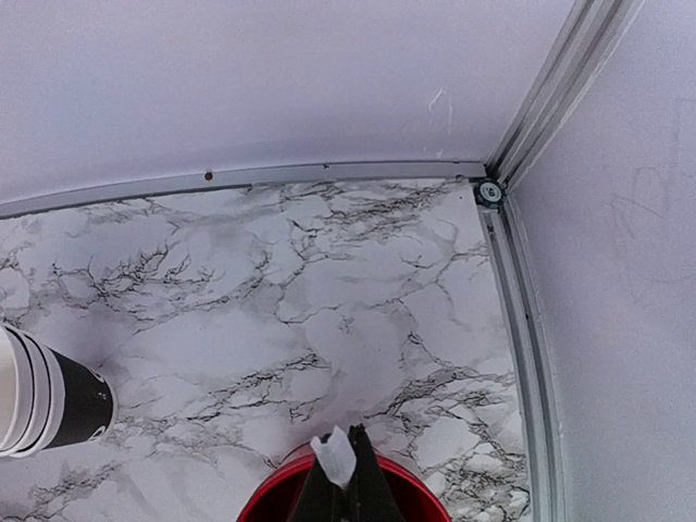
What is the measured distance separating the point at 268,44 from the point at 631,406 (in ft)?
1.380

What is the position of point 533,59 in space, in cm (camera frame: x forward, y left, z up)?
(27.9, -17.8, 18.2)

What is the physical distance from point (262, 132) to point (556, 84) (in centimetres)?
28.9

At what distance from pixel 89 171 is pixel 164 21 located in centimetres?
22.2

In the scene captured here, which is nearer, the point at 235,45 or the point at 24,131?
the point at 235,45

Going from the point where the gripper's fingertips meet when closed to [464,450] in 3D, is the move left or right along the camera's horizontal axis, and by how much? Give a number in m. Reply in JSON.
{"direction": "right", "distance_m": 0.106}

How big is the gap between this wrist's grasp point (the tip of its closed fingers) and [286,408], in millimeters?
215

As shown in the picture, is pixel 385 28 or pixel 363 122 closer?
pixel 385 28

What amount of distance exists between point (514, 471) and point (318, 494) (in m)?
0.297

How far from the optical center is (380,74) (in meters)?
0.299

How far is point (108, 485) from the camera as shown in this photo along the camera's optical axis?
0.248m

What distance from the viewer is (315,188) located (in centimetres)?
37.8

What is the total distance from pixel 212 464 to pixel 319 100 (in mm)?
332

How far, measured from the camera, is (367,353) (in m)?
0.313

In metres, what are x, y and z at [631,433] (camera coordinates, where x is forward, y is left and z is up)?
(0.225, -0.246, -0.148)

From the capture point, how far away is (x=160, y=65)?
260 millimetres

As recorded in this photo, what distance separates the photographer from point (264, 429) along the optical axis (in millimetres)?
283

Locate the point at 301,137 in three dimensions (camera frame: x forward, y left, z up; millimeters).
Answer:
(366, 38, 122)

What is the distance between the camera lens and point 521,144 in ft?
1.186

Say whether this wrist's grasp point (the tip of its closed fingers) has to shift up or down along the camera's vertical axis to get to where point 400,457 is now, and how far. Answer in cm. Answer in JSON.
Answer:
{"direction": "down", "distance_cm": 11.3}

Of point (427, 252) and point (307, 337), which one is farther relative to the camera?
point (427, 252)

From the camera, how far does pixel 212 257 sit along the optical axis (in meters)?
0.343

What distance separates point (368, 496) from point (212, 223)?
0.332 meters

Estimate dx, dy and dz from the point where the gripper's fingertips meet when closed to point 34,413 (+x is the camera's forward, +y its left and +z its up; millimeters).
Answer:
(67, 185, -42)

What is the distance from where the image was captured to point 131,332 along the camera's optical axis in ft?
1.014
